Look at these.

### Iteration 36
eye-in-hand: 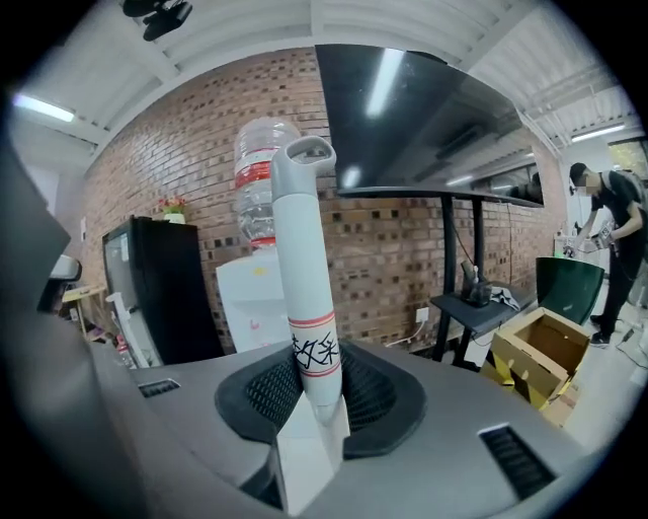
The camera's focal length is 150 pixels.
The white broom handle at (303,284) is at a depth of 6.7 centimetres.
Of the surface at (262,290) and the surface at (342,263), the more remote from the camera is the surface at (342,263).
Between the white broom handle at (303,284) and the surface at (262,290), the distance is 35.8 centimetres.
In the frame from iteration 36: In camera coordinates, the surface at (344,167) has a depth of 38.1 centimetres.

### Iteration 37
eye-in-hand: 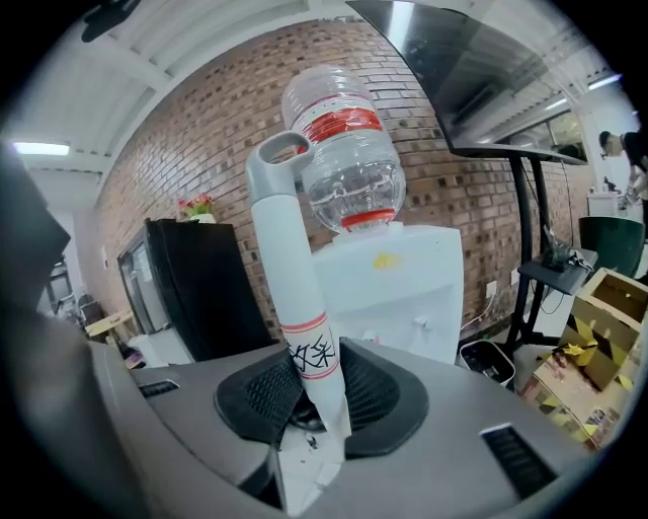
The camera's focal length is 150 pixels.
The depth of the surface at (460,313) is 25.2 centimetres.
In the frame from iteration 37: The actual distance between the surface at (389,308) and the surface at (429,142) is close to 79.8 centimetres.
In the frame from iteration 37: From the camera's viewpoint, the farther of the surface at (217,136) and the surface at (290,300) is the surface at (217,136).
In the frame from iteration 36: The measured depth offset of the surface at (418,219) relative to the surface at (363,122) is 42.8 centimetres.
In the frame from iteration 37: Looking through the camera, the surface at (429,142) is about 53.5 centimetres away.
